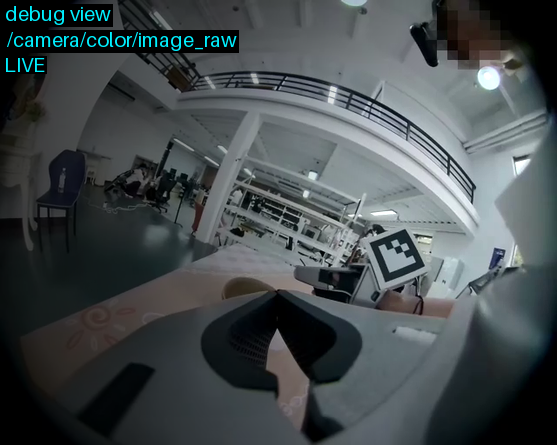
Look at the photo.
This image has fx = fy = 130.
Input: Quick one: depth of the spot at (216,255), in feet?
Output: 1.4
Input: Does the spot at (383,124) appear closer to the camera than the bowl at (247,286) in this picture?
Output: no
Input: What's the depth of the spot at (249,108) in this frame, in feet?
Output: 6.0
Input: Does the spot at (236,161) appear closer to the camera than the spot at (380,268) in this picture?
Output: no
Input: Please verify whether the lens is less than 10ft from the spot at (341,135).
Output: yes
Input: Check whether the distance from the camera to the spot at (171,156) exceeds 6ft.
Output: yes
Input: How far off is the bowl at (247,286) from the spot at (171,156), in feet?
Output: 22.5
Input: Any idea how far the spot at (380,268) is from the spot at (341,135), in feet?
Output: 7.2
